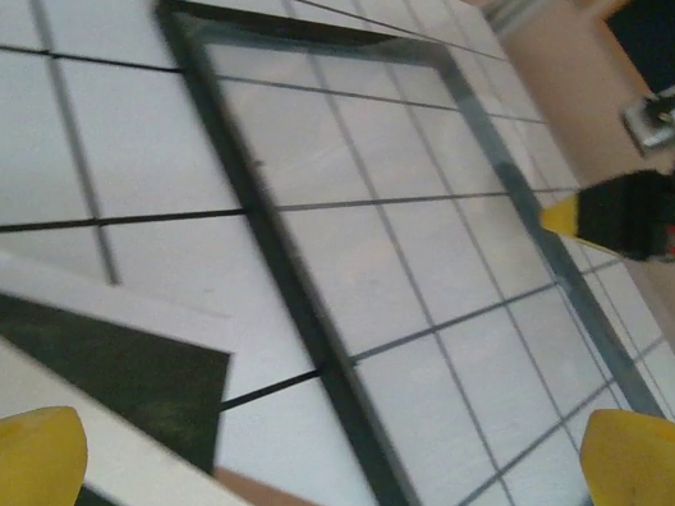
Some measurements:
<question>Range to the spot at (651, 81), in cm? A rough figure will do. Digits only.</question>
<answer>64</answer>
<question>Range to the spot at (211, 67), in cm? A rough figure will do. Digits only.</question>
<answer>32</answer>
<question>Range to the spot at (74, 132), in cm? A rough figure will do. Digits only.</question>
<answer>25</answer>
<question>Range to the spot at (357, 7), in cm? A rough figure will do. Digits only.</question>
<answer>49</answer>
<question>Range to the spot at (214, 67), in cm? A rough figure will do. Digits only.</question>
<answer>33</answer>
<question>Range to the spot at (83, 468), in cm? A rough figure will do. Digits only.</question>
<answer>9</answer>
